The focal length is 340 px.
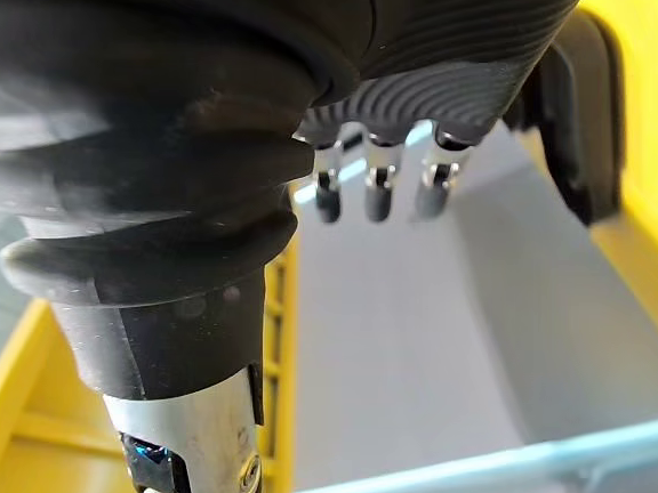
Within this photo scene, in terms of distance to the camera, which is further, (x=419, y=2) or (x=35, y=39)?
(x=419, y=2)

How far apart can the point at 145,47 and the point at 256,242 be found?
0.119 feet

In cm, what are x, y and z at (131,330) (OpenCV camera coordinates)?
(-4.0, 1.7, 7.0)

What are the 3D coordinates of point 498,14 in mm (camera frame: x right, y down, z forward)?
(34, -47, 71)

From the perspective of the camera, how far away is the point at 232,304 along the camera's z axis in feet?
0.25

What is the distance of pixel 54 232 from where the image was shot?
0.189 ft

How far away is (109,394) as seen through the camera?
7.6 centimetres

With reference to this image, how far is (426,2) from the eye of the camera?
0.214 feet

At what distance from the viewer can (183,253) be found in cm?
6.2

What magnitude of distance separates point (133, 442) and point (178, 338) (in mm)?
31

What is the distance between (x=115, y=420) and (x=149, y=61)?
0.08 meters

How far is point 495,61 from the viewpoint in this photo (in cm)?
8.4

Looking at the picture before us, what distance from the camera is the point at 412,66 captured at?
8.3 cm

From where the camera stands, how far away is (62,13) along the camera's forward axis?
4.2 centimetres

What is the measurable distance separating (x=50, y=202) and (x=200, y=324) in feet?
0.11

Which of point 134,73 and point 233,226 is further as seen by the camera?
point 233,226

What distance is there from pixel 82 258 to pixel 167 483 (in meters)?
0.06

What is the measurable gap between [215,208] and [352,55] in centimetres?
4.0

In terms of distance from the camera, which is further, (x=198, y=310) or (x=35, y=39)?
(x=198, y=310)

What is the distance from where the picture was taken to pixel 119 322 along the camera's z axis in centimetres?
6.9

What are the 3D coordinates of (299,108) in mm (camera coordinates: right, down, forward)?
(-6, -26, 67)
